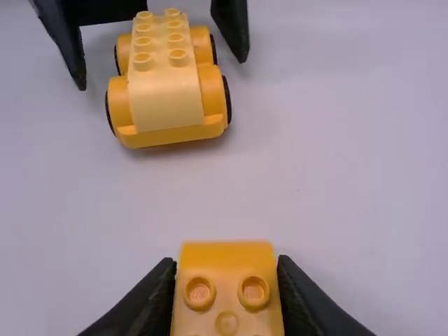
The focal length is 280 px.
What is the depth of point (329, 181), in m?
0.133
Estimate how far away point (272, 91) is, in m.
0.179
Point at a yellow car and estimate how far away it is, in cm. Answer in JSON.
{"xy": [169, 97], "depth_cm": 12.3}
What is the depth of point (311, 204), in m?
0.125
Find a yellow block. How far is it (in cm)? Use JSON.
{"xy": [226, 295], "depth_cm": 8.0}
